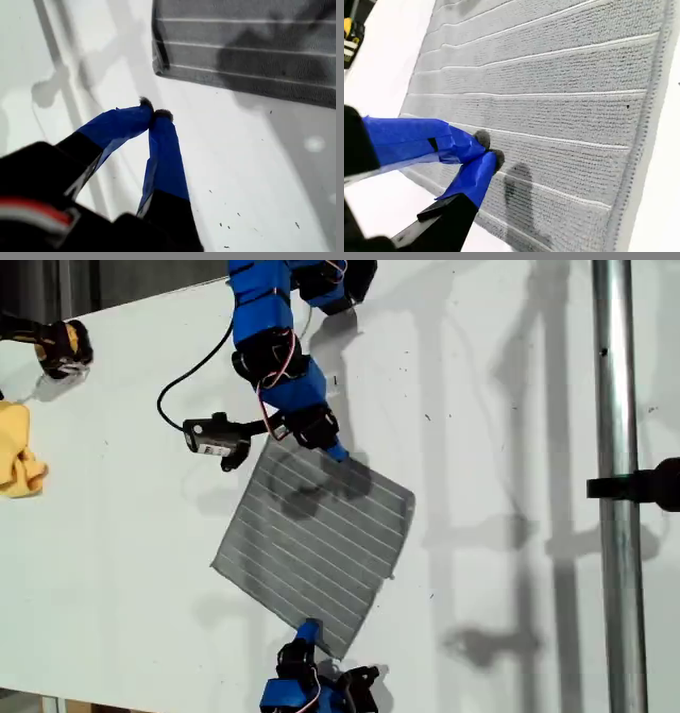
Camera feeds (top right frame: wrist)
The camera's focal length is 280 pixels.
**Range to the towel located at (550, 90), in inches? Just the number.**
5.9

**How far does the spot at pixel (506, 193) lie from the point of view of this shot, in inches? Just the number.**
5.9

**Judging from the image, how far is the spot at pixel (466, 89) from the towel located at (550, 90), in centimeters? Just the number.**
8.9

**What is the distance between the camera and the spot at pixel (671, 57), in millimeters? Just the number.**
110

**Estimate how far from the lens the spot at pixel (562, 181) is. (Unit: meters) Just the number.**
0.127

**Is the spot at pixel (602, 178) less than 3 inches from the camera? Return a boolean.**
false

